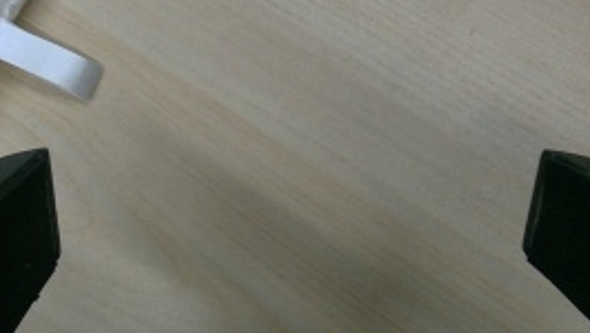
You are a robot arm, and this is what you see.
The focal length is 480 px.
Seen from the camera, the surface at (375,7) lies at a depth of 5 inches.
The surface at (311,67) appears at a camera distance of 5 inches.
The distance from the camera to the surface at (588,3) comes out to 5 inches.
Seen from the camera, the surface at (431,216) lies at a depth of 5 inches.
From where the picture was taken, the surface at (413,216) is about 5 inches away.
The surface at (282,178) has a depth from the camera of 5 inches.
